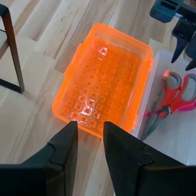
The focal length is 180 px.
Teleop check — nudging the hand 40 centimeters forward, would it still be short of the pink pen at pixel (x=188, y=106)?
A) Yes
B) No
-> B
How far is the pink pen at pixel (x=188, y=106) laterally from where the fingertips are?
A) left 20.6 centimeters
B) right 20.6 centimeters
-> B
